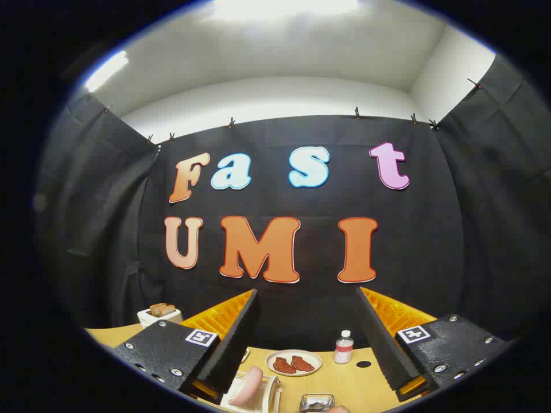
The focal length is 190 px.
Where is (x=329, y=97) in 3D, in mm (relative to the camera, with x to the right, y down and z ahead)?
(443, -1168, 1417)

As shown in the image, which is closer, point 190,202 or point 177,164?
point 190,202

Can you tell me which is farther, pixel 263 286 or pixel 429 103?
pixel 429 103

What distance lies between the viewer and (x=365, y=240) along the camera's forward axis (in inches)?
24.89

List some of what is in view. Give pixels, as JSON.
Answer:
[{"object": "table", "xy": [346, 382]}, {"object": "dish rack", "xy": [271, 396]}, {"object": "pink sausage", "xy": [247, 387]}]

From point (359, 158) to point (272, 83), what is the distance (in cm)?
153.1

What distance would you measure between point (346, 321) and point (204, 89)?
2.65m

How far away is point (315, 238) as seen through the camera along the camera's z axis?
2.226 ft

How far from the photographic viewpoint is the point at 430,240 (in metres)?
0.56

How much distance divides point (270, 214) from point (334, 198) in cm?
26.9

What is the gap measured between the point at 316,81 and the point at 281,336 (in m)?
2.32

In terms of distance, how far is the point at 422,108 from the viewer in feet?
4.10

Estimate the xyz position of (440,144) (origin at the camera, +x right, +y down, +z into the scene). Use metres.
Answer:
(0.935, -0.445, 0.721)

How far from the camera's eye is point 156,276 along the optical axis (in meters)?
0.82

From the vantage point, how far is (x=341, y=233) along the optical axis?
0.66 meters

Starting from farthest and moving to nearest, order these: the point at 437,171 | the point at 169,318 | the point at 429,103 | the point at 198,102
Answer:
the point at 198,102, the point at 429,103, the point at 437,171, the point at 169,318

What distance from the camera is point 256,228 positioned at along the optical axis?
0.75 meters

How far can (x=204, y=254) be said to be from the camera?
2.531ft
